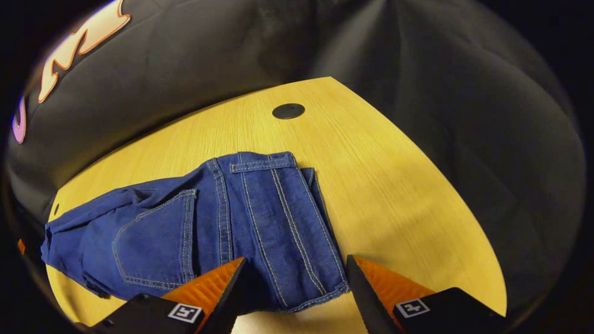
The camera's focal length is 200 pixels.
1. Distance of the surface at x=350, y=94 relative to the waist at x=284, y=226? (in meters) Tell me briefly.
It comes to 0.327 m.
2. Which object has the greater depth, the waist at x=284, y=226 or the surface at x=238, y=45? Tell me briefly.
The surface at x=238, y=45 is further.
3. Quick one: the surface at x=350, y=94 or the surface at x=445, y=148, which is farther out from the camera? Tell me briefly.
the surface at x=445, y=148
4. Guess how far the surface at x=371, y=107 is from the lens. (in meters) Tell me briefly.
0.314 m.
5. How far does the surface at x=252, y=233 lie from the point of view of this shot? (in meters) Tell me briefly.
It's roughly 0.143 m from the lens.
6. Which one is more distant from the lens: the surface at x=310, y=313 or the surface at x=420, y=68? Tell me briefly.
Looks like the surface at x=420, y=68.
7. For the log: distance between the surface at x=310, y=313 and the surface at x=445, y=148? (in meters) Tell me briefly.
Close to 0.620 m.
